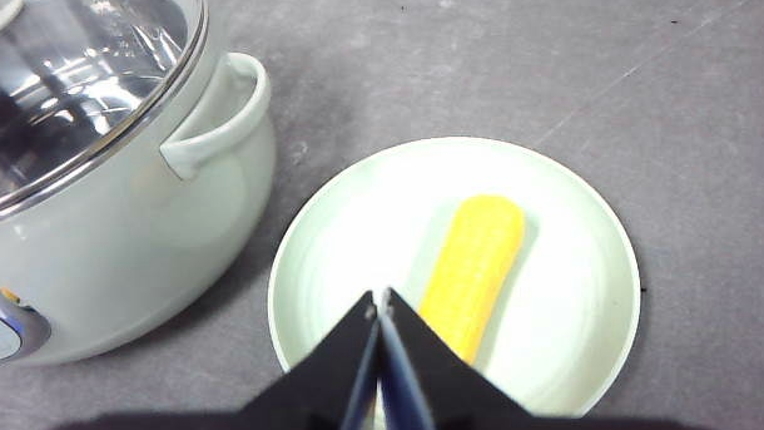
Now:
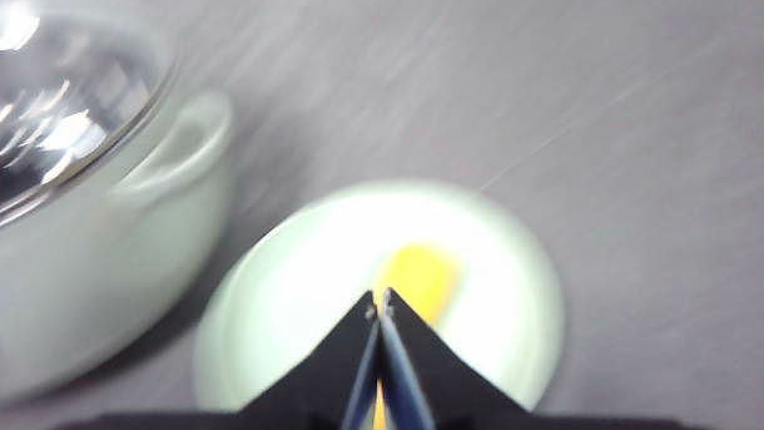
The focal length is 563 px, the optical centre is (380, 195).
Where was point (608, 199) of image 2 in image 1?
[685, 146]
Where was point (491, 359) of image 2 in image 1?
[562, 322]
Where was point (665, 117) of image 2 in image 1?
[747, 51]
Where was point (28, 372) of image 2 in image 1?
[81, 342]
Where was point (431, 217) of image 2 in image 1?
[489, 171]
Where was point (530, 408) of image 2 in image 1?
[607, 374]
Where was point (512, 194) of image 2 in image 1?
[577, 143]
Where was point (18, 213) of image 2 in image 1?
[57, 181]
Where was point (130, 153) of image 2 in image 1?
[171, 112]
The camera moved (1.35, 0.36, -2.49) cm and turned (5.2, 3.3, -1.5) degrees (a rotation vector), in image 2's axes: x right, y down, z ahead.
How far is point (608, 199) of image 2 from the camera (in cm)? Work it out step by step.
Match in image 1: (685, 146)
Lens distortion: small
Without the rotation = (685, 146) rotated by (-5.2, -3.3, 1.5) degrees = (644, 205)
Disparity in x = 644 - 608 = 36 px
Pixels from centre = 644 - 380 = 264 px
Depth = (focal length * move right - pixels from centre * move ahead) / disparity = (563 * 1.35 - 264 * (-2.49)) / 36 = (760.05 - (-657.36)) / 36 = 1417.41 / 36 = 39.4 cm
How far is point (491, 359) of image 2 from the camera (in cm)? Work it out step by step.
Match in image 1: (562, 322)
Lens distortion: small
Without the rotation = (562, 322) rotated by (-5.2, -3.3, 1.5) degrees = (527, 379)
Disparity in x = 527 - 491 = 36 px
Pixels from centre = 527 - 380 = 147 px
Depth = (focal length * move right - pixels from centre * move ahead) / disparity = (563 * 1.35 - 147 * (-2.49)) / 36 = (760.05 - (-366.03)) / 36 = 1126.08 / 36 = 31.3 cm
